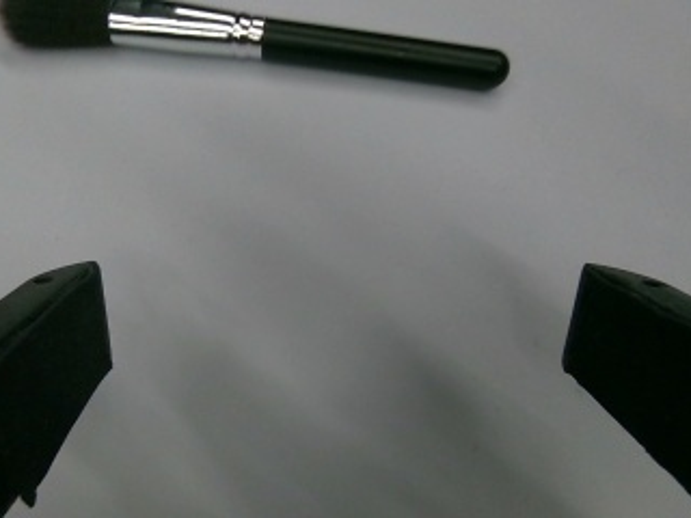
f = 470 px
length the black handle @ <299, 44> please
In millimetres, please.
73 millimeters
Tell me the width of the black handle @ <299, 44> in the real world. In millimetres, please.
11 millimeters
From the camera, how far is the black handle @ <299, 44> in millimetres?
136 millimeters
